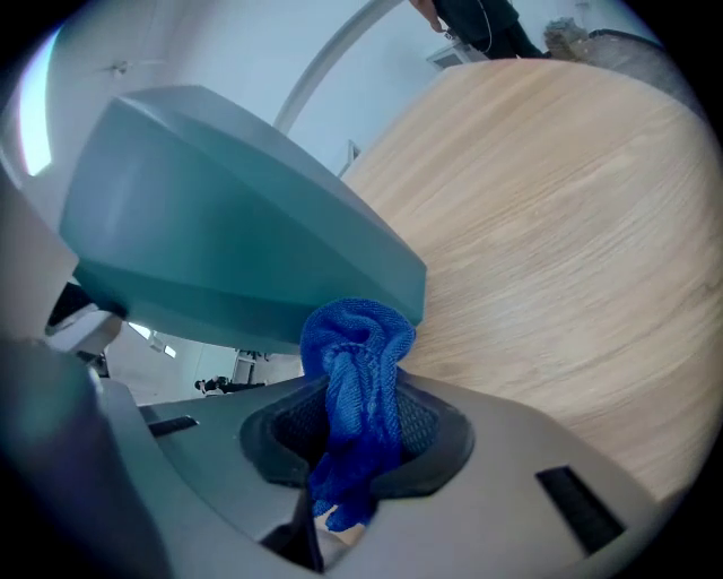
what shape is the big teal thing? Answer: blocky and angular, with flat faces and a tapered end
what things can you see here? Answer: a gripper holding a blue cloth, a big teal object, a light wooden tabletop, and a person in dark clothes in the background.
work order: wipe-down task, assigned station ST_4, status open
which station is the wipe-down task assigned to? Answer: it's assigned to station ST_4.
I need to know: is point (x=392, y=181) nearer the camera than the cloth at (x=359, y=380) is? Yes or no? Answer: no
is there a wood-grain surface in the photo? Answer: yes, there is
